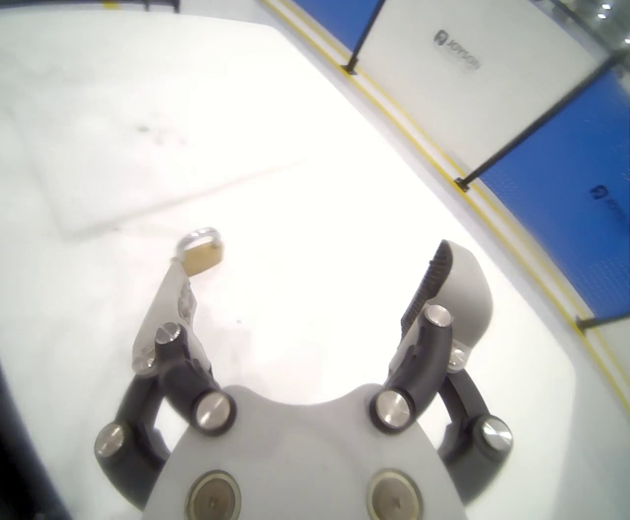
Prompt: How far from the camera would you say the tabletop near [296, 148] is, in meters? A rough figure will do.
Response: It's roughly 0.36 meters from the lens.

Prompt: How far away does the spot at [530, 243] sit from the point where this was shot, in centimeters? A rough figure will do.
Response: Around 173 centimeters.

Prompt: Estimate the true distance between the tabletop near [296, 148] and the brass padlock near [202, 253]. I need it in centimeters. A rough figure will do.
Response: roughly 24 centimeters

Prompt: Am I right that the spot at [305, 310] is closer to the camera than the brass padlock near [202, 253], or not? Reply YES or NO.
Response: NO

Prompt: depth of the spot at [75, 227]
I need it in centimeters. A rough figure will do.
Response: 20 centimeters from the camera.

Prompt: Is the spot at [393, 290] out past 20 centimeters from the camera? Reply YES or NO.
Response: YES

